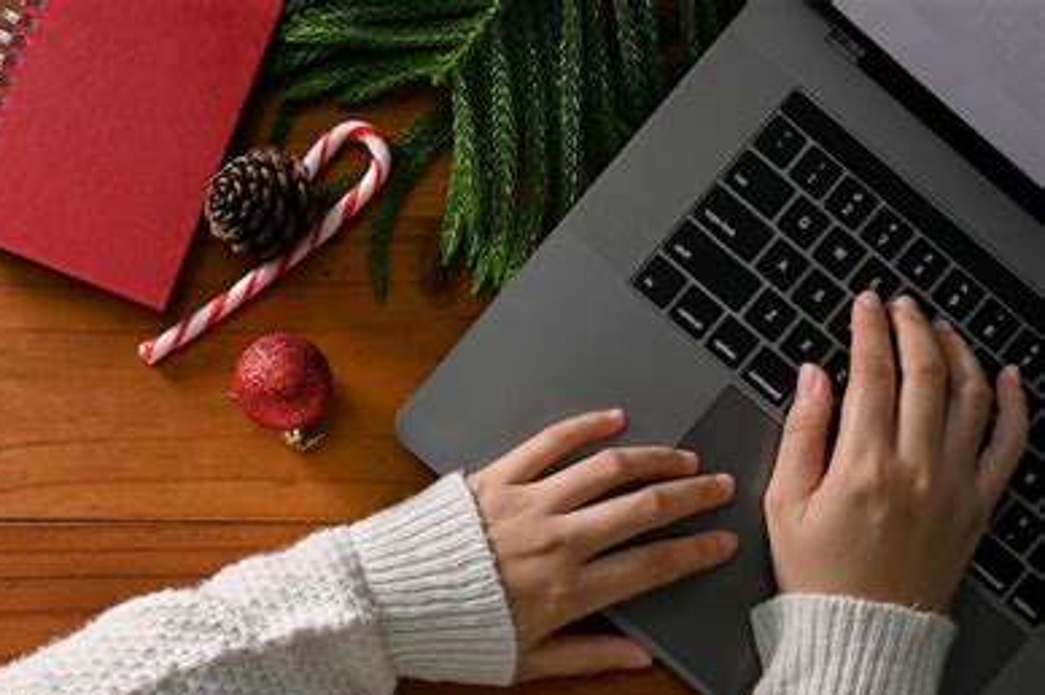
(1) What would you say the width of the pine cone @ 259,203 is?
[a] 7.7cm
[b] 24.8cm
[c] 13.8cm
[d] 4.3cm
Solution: [d] 4.3cm
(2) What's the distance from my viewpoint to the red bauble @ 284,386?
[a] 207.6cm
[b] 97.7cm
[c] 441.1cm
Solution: [b] 97.7cm
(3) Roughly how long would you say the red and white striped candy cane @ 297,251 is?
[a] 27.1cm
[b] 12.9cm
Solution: [b] 12.9cm
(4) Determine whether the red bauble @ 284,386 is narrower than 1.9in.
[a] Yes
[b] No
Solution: [a] Yes
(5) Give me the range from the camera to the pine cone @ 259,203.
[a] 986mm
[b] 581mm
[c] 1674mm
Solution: [a] 986mm
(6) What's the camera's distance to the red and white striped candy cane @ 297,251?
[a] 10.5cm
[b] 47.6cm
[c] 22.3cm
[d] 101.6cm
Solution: [d] 101.6cm
